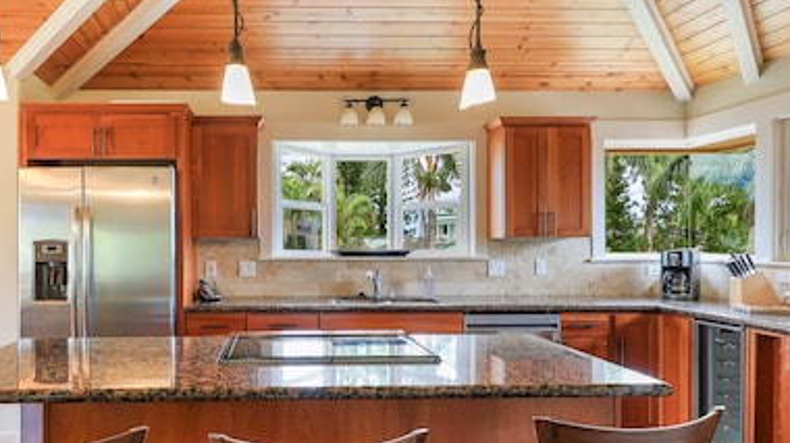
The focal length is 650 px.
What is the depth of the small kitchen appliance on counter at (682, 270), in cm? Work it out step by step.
Opposite edges: (679, 248), (679, 300)
Real size ≈ 34.2 cm
Size in pixels = 300 − 248 = 52 px
Distance = focal length × real size / size in pixels = 650 × 34.2 / 52 = 427.5 cm
